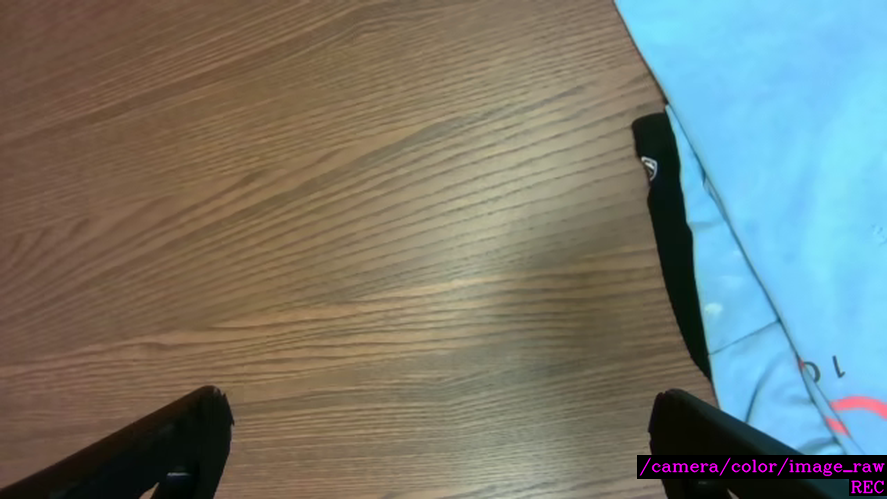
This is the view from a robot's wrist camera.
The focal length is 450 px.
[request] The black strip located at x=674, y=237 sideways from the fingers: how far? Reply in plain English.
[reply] The left-right offset of the black strip located at x=674, y=237 with respect to the end effector is 157mm to the right.
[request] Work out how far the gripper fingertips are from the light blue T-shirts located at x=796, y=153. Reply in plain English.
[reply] The straight-line distance between the gripper tips and the light blue T-shirts located at x=796, y=153 is 293mm.
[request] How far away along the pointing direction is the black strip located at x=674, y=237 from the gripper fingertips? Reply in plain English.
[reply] The approach-axis offset between the TCP and the black strip located at x=674, y=237 is 207mm.
